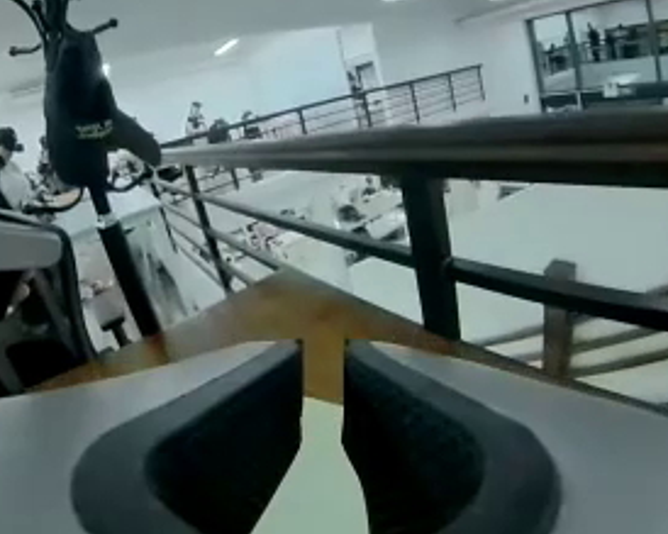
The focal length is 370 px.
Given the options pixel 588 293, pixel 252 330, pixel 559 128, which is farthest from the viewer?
pixel 252 330

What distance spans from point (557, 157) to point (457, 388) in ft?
1.159

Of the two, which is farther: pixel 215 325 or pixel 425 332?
pixel 215 325

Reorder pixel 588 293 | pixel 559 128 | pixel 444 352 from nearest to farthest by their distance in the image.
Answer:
pixel 559 128 < pixel 588 293 < pixel 444 352

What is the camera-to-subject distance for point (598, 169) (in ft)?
1.057

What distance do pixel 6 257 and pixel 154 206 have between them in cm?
191.1

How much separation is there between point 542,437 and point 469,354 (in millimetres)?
446

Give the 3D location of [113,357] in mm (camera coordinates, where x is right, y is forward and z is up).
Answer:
(-419, 669, -192)

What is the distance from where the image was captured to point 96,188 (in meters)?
0.620

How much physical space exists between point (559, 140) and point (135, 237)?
3.729 meters

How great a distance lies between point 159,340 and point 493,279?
606 millimetres

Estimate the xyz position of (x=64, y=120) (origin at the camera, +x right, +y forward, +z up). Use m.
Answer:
(-0.449, 0.490, 0.218)

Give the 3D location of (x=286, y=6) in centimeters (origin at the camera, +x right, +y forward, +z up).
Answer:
(-59.3, 385.5, 325.2)

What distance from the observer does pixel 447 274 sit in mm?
605

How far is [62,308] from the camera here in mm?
715

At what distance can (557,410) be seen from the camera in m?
0.082

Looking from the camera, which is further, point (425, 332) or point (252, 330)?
point (252, 330)

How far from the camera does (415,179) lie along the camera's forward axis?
21.21 inches

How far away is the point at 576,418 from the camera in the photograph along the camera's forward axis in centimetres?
7.9

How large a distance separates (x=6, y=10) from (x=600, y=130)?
16.111 feet

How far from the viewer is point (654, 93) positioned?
14.719 feet

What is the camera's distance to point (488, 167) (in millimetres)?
424
